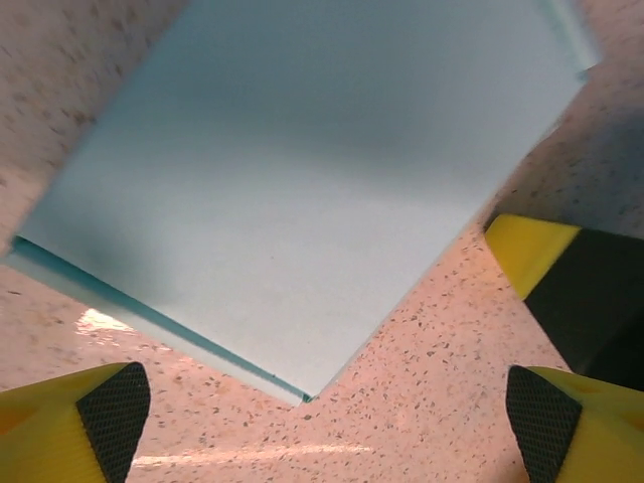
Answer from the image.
From this vantage point, how far off is the spot at (298, 372)? Answer in a sentence.

It's about 5.3 inches away.

What's the distance to the spot at (539, 125) from the camera position? Tell me briefly.

Maybe 5.1 inches.

From the viewpoint of this shot, is the spot at (313, 293) under 2 inches away? Yes or no?

no

